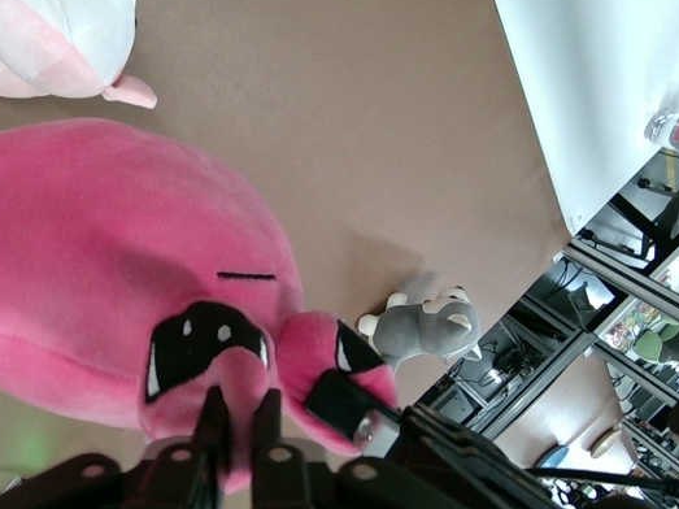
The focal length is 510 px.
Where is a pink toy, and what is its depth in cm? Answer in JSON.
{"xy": [74, 253], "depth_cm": 20.5}
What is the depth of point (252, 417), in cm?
14.4
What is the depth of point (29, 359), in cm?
19.3
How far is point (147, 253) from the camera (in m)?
0.210
